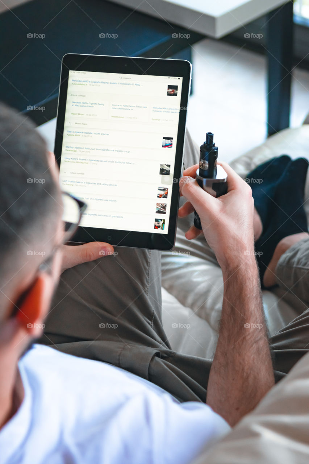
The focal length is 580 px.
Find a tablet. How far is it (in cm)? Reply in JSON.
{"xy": [123, 145], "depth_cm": 70.5}
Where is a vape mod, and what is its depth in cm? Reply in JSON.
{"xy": [210, 173], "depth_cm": 68.6}
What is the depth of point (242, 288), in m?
0.648
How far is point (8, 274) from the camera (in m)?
0.435
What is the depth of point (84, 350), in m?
0.668
